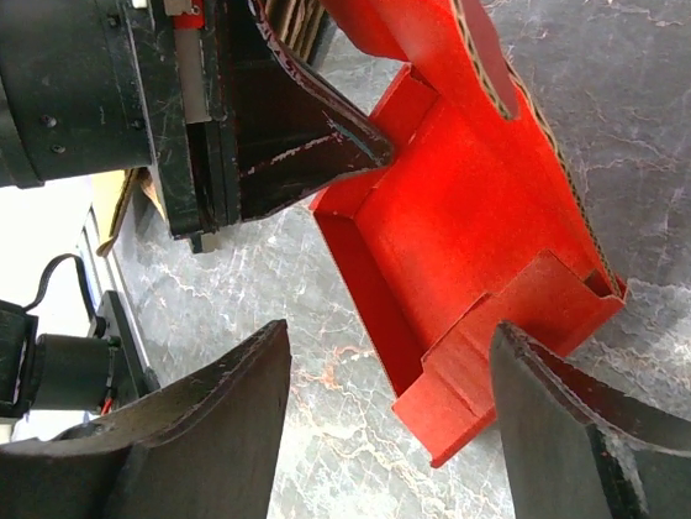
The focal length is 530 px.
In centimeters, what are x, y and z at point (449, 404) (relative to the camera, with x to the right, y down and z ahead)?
(3.2, 4.4, 15.9)

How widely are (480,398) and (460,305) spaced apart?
0.056 m

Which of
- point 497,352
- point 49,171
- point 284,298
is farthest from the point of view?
point 284,298

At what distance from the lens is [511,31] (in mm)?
212

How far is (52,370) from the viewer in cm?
44.1

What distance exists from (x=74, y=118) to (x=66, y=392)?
14.04 inches

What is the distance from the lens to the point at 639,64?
0.166m

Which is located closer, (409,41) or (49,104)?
(49,104)

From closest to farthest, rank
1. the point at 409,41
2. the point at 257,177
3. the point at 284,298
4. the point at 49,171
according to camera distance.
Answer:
1. the point at 49,171
2. the point at 409,41
3. the point at 257,177
4. the point at 284,298

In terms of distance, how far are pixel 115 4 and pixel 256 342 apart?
10.7 centimetres

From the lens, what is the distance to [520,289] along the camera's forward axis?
14.8 cm

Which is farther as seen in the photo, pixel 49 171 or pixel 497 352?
pixel 49 171

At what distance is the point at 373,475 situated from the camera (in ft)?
0.732

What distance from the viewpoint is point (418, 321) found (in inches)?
8.68

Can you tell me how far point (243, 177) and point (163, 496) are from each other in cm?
15.1

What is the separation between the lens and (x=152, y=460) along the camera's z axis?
0.066 m

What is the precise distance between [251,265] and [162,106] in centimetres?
19.9

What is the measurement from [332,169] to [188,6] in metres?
0.100

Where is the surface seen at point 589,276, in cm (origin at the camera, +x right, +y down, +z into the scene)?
(7.5, 0.5, 15.8)

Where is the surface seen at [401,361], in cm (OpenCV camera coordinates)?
(2.2, 3.9, 20.4)

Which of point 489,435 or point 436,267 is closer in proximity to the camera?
point 489,435

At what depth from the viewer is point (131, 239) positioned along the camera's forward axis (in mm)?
556

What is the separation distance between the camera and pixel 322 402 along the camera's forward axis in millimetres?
261
